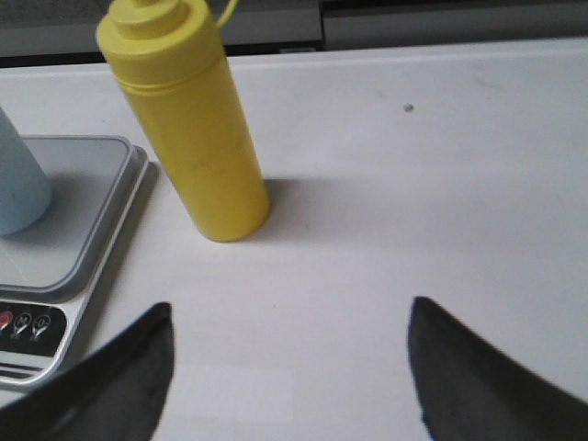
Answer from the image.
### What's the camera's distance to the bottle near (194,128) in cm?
24.2

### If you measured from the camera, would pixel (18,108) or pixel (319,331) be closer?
pixel (319,331)

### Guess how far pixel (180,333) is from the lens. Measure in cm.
30.6

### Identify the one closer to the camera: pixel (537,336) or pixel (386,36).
pixel (537,336)

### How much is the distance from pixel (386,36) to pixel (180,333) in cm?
35.5

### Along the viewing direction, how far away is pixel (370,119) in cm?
41.0

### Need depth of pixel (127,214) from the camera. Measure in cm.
37.6

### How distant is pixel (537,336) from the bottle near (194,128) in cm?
23.5

